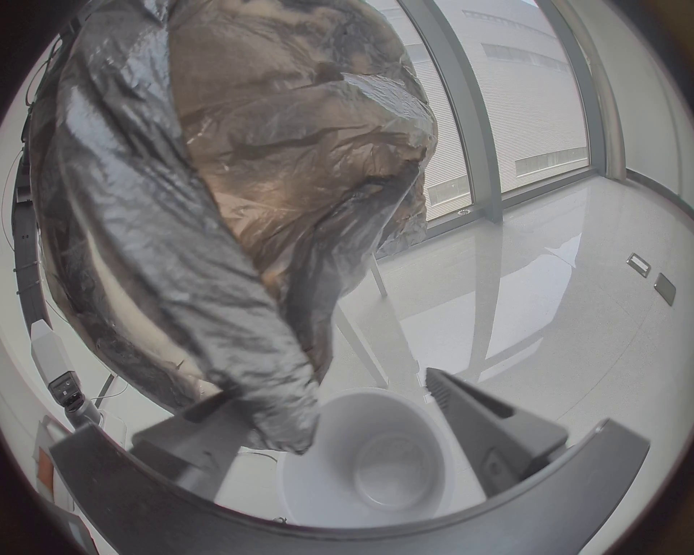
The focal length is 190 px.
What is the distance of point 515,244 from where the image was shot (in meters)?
0.616

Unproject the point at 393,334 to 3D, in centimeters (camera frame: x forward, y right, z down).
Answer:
(58.2, 15.1, 18.3)

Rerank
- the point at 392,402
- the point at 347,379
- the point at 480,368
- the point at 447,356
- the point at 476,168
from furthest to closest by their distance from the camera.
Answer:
the point at 476,168 → the point at 347,379 → the point at 447,356 → the point at 480,368 → the point at 392,402

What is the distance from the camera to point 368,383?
0.481 m

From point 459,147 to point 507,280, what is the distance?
0.712 metres

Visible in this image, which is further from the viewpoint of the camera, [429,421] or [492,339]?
[492,339]

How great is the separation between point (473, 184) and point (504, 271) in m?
0.565

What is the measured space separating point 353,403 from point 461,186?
1.109 m

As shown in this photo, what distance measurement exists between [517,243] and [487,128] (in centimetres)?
52.3

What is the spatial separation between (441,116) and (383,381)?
1130mm

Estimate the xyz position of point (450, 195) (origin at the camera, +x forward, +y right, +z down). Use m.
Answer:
(0.889, 0.566, -0.447)

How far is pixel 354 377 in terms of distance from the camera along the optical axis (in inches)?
20.27

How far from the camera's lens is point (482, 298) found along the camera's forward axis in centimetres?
52.5

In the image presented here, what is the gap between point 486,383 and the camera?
1.109 feet

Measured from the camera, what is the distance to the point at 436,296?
2.042 ft

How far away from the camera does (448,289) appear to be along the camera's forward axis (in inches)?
24.56

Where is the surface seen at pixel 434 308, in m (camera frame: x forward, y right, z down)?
(0.587, 0.296, 0.103)

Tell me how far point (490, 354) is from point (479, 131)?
897 millimetres

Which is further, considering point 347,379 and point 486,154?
point 486,154

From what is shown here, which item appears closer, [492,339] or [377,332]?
[492,339]

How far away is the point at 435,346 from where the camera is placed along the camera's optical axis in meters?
0.483

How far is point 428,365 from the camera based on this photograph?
0.451m

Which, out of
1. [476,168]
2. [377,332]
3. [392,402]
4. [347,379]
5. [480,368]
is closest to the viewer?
[392,402]
